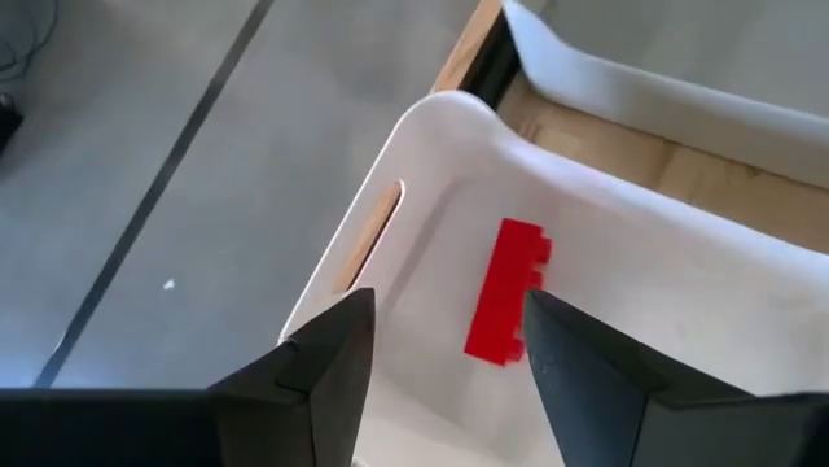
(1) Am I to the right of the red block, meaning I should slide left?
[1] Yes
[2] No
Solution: [2] No
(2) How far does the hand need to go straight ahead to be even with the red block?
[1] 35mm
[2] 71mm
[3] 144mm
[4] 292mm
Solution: [2] 71mm
